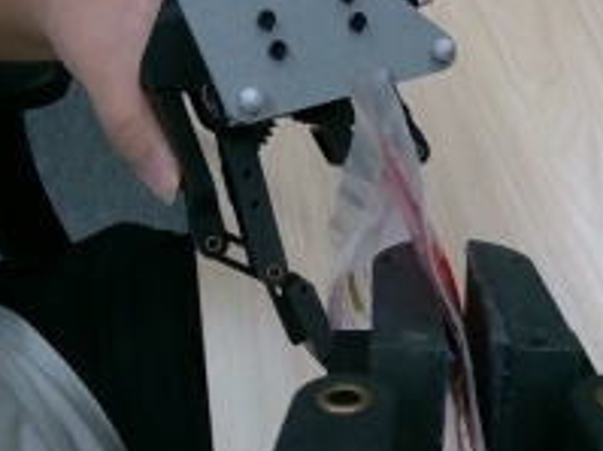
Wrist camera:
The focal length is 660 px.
I want to know how far pixel (177,19) is from the camera. -> ~20.1 centimetres
Along the viewing direction, how far away is pixel (137,210)? -> ~119.2 centimetres
Checking: how far is pixel (546,180) from pixel (513,449)? -> ~33.8 centimetres
What distance separates pixel (37,313) from the camera? -> ~48.1 centimetres
Compare the depth of pixel (513,449) and pixel (95,131); which is closer to the camera? -> Pixel (513,449)
